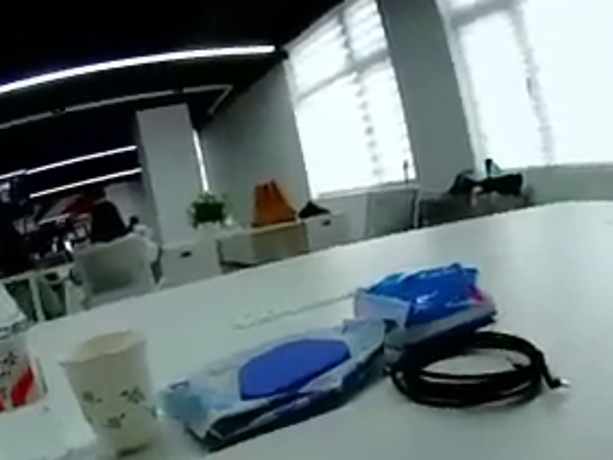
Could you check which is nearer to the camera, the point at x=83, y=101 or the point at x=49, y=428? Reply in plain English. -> The point at x=49, y=428 is closer to the camera.
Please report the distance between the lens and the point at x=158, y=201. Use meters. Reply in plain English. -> The camera is 5.564 meters from the point at x=158, y=201.
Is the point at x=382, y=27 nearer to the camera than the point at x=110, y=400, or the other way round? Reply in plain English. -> That's the point at x=110, y=400.
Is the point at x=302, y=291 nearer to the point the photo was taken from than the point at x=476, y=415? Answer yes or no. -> no
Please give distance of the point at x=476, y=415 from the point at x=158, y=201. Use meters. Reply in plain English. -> Best guess: 5.652 meters.
